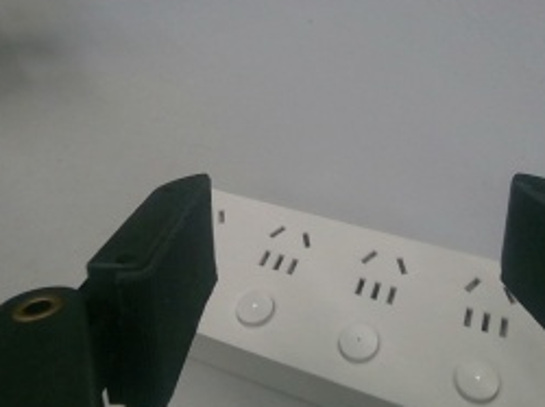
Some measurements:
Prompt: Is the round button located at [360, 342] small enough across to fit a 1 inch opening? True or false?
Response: true

